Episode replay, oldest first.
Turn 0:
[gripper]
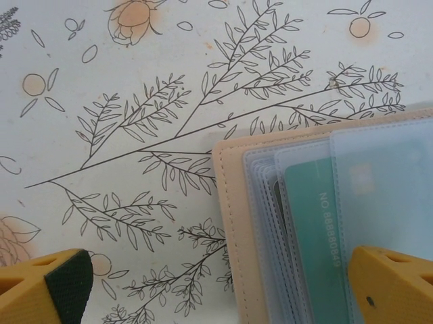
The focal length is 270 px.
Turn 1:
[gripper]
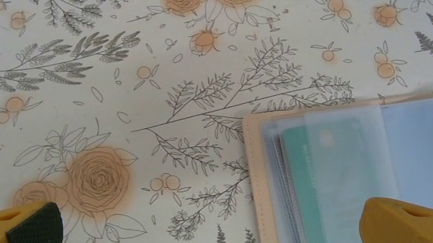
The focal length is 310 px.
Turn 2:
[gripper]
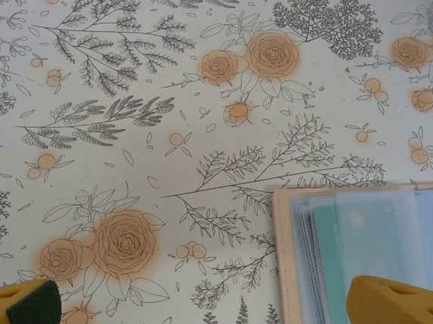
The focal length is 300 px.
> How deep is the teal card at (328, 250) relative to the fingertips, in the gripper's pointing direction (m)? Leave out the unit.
0.080
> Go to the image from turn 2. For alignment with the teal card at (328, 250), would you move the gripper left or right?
right
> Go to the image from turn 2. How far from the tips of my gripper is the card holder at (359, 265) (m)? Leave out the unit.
0.135
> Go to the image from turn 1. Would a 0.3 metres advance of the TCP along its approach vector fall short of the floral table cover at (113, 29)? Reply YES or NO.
NO
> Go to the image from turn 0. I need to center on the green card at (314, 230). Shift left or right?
right
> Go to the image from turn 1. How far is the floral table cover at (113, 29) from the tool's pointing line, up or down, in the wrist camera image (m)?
0.022 up
